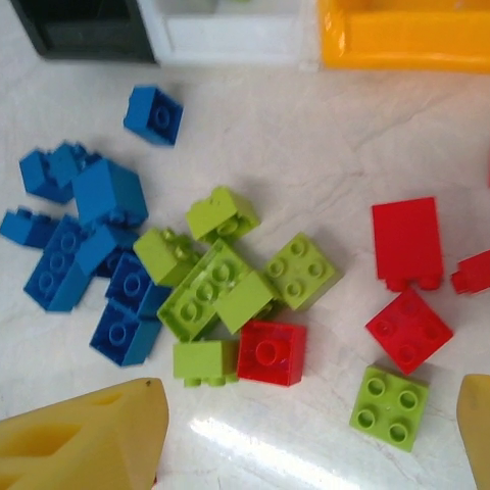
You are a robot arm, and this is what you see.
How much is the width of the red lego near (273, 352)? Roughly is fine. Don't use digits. four centimetres
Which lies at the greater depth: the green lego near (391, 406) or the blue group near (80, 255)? the blue group
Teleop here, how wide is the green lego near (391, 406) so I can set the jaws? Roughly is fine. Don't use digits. three centimetres
